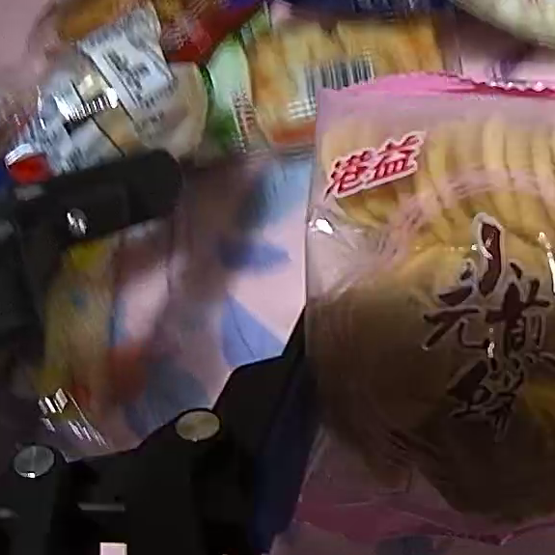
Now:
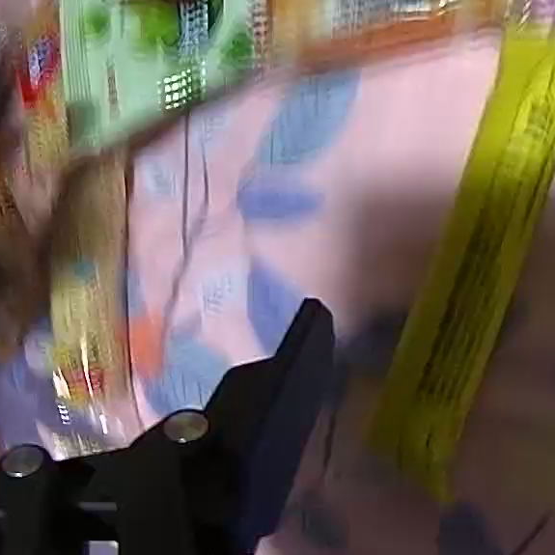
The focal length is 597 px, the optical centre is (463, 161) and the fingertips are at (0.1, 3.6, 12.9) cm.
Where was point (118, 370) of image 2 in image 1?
[103, 393]
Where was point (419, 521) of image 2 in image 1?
[360, 517]
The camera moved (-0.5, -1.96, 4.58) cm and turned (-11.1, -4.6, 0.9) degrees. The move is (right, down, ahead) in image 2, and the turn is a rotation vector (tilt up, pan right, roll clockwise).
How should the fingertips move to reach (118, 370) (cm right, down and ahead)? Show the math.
Match in image 1: (103, 393)
Lens distortion: too large to triangulate
Depth by eye: about 18.0 cm
Right of the camera: about -12.5 cm
Down from the camera: about 7.6 cm
From the fingertips = (right, down, depth) - fingertips = (-12.5, 7.6, 18.0) - (0.1, 3.6, 12.9) = (-12.6, 4.0, 5.1) cm
Between the fingers? no
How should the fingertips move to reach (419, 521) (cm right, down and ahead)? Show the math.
Match in image 1: (360, 517)
Lens distortion: significant, but it mostly cancels in the depth
With the camera's turn undone = (360, 517) rotated by (11.1, 4.6, -0.9) degrees = (420, 373)
Disparity in y = 373 - 521 = -148 px
Pixels from centre = 373 - 161 = 212 px
Depth = (focal length * move down - pixels from centre * move ahead) / disparity = (597 * (-1.96) - 212 * 4.58) / (-148) = (-1170.12 - 970.96) / (-148) = -2141.08 / (-148) = 14.5 cm
Right of the camera: about -1.2 cm
Down from the camera: about 10.1 cm
From the fingertips = (right, down, depth) - fingertips = (-1.2, 10.1, 14.5) - (0.1, 3.6, 12.9) = (-1.3, 6.5, 1.6) cm
Between the fingers? no
